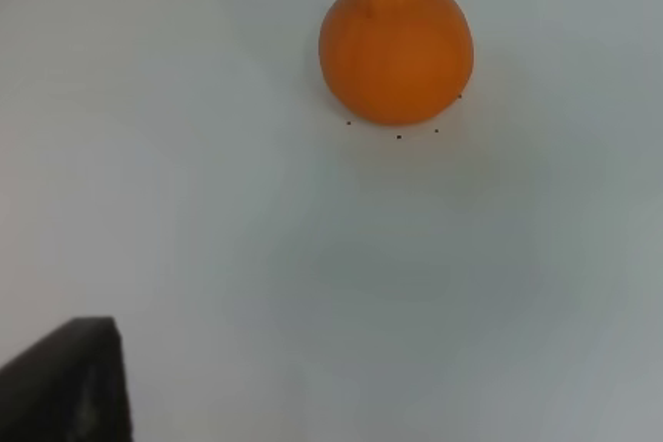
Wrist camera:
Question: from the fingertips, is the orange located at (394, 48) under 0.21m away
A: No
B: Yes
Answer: A

